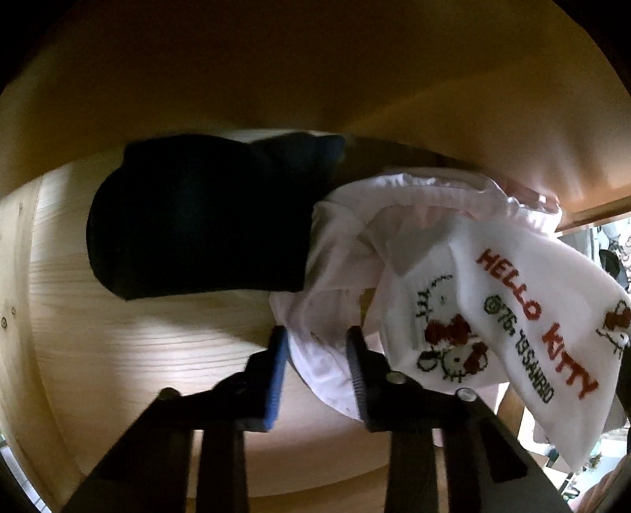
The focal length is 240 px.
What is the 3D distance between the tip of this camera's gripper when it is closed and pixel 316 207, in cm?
7.1

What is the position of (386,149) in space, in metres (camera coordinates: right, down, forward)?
(0.053, -0.089, 0.156)

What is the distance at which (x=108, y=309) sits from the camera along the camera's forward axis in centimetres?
10.4

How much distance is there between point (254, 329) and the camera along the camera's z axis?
132 millimetres

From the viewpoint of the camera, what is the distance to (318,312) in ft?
0.423

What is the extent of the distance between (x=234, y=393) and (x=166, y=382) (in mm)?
82

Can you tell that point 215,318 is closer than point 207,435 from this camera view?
No

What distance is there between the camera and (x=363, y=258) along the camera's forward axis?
131 millimetres

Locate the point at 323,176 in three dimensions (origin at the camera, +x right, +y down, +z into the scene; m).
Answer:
(0.006, -0.059, 0.143)

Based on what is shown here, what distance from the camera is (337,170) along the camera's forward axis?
0.147 metres

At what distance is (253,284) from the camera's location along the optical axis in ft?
0.435

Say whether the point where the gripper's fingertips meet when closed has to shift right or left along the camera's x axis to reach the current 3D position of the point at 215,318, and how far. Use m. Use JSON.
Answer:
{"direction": "left", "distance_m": 0.056}

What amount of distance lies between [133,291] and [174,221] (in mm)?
49

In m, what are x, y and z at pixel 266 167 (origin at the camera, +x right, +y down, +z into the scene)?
(-0.029, -0.062, 0.136)

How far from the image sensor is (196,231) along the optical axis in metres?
0.123

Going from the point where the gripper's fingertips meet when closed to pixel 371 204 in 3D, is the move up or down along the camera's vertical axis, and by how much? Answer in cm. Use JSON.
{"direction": "up", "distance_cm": 7.1}

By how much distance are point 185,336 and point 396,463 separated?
0.121 meters

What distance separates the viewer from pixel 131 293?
0.113 m

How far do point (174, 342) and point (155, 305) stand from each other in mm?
24

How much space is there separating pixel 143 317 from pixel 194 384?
49 mm

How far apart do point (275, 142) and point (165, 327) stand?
0.130 meters

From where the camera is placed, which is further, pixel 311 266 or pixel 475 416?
pixel 311 266

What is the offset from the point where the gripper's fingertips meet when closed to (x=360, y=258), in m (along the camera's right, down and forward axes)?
(0.025, -0.041, 0.000)

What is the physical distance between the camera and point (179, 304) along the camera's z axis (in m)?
0.120
